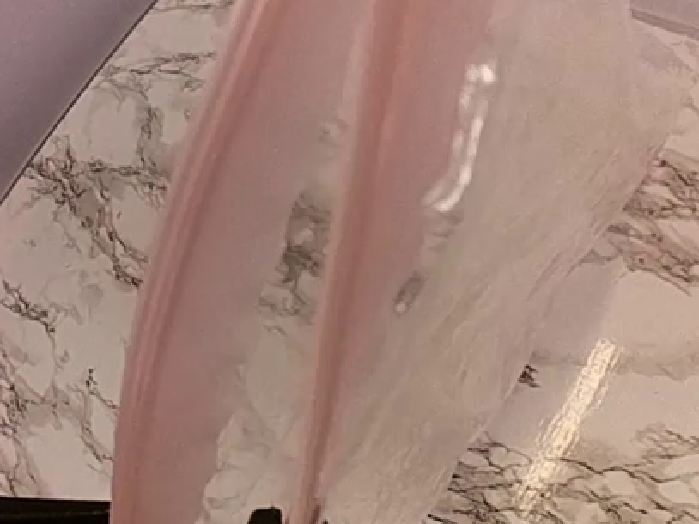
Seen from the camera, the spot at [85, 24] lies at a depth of 643 millimeters.
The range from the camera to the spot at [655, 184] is 386 millimeters.
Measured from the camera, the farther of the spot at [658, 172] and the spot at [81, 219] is the spot at [81, 219].
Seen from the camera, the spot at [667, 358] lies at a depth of 339 millimeters.
